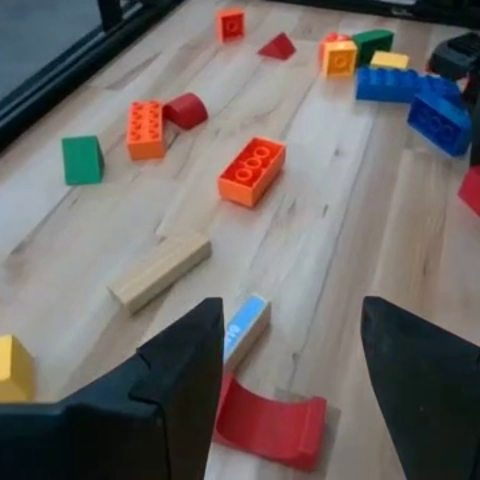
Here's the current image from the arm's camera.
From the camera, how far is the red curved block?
9 in
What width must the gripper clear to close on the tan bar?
1 in
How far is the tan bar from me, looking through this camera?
12 in
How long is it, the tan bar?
3 in
